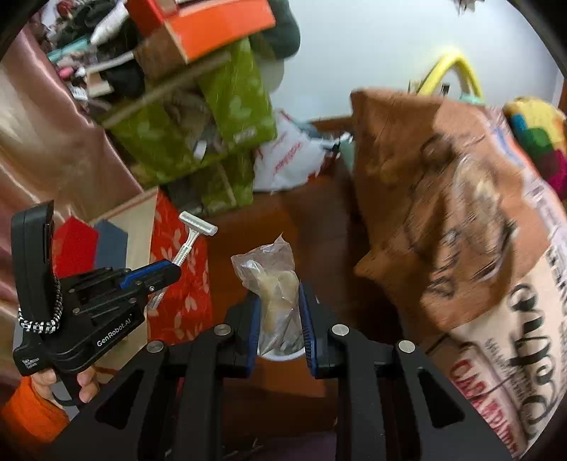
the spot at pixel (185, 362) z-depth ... 6.1 cm
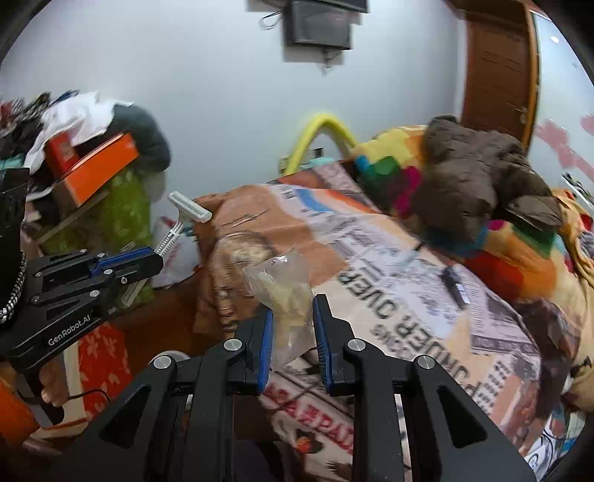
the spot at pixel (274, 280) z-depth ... 13.2 cm
